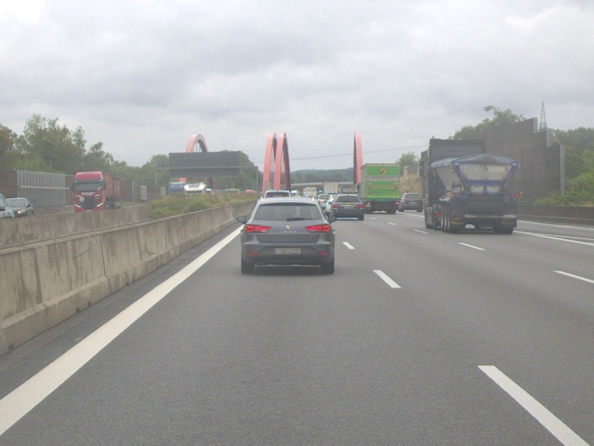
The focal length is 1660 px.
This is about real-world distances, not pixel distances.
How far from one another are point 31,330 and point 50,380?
297cm

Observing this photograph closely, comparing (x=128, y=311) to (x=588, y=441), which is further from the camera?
(x=128, y=311)

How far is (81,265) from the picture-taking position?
66.4ft

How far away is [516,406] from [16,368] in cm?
441

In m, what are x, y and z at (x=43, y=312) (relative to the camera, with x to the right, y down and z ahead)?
(-2.57, 0.90, 16.90)

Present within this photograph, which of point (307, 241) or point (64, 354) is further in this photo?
point (307, 241)

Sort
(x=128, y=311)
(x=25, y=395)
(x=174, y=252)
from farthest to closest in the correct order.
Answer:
(x=174, y=252)
(x=128, y=311)
(x=25, y=395)

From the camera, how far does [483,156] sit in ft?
198

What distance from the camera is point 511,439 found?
10.3 meters

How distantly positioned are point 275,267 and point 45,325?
12229 mm

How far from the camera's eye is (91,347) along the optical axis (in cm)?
1581

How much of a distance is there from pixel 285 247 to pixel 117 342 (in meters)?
12.0

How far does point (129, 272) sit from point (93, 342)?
8.47 m

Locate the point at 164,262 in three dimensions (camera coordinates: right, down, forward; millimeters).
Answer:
(-2474, 726, 31015)

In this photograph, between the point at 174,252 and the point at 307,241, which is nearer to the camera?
the point at 307,241

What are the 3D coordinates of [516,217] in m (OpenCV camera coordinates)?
(7.97, -0.21, 60.44)

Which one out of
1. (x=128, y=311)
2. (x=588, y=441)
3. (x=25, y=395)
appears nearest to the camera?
(x=588, y=441)

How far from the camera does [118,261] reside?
24118 millimetres

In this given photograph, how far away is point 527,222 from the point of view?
60.8 m

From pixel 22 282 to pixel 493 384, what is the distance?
17.3ft

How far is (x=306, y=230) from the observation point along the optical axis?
2845cm

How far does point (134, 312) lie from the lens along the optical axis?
20.3 m

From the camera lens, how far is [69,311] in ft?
60.6
